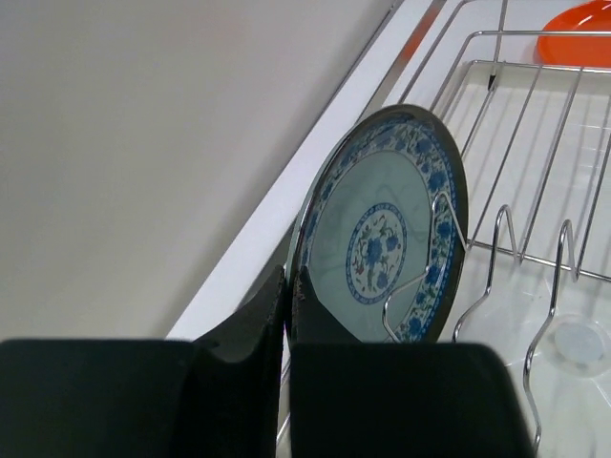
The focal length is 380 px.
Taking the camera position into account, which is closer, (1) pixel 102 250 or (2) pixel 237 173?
(1) pixel 102 250

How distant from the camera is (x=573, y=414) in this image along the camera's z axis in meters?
0.20

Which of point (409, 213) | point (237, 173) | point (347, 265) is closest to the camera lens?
point (347, 265)

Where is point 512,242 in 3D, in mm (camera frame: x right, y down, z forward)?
(146, 7, 264)

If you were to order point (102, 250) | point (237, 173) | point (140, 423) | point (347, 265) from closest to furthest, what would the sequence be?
point (140, 423), point (347, 265), point (102, 250), point (237, 173)

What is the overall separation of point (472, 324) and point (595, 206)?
12.6cm

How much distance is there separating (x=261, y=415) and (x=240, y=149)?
31.7cm

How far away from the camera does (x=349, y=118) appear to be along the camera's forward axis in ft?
1.40

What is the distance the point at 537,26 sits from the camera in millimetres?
431

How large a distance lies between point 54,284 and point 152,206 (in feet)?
0.27

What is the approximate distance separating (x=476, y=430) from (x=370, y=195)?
0.15 metres

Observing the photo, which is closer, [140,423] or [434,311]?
[140,423]

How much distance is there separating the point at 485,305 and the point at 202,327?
0.730 feet

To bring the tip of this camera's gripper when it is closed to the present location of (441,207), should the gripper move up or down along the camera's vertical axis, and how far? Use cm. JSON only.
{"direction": "up", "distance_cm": 3.1}

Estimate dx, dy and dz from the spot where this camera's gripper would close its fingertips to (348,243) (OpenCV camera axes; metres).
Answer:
(0.026, -0.011, 0.025)

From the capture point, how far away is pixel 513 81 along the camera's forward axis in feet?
1.13

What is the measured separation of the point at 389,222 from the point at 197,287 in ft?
0.73

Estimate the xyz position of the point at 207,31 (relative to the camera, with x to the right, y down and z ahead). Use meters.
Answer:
(-0.074, -0.152, 0.283)

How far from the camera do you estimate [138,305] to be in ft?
0.99

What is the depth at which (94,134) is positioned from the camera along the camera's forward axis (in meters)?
0.23

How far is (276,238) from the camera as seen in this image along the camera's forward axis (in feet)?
1.16

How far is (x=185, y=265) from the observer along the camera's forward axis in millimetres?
335

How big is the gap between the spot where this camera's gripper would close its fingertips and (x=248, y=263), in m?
0.20

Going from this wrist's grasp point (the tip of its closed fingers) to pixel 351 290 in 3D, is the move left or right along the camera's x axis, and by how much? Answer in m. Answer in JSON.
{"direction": "right", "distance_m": 0.028}

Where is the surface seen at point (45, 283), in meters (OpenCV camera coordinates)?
(-0.162, 0.032, 0.231)

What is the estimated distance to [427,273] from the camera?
0.22 m

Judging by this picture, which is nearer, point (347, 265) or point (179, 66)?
point (347, 265)
